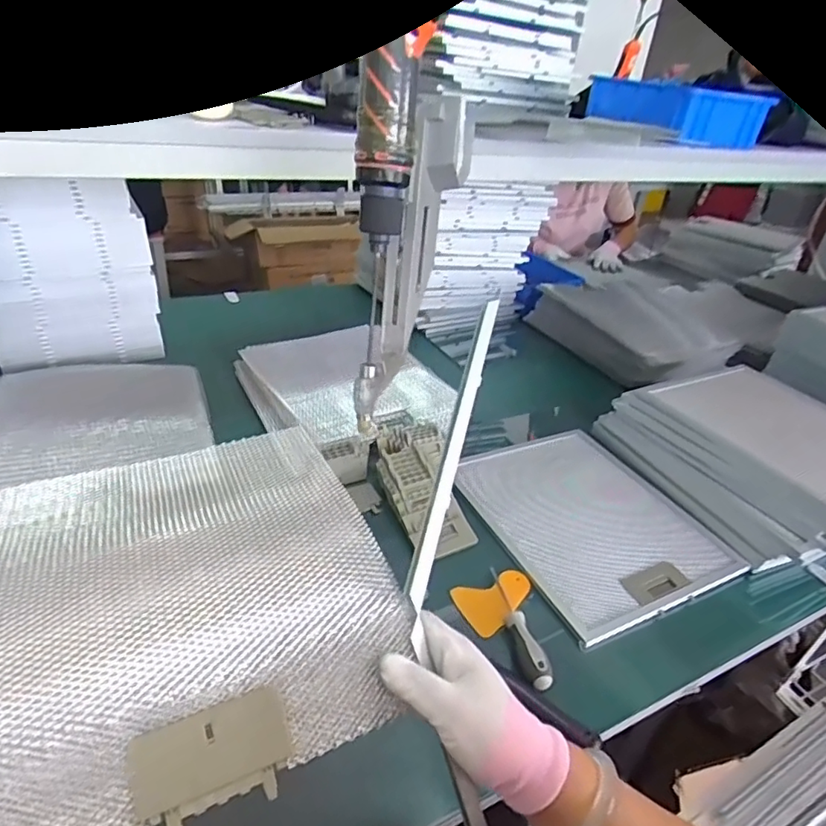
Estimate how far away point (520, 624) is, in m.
0.622
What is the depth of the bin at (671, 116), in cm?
88.9
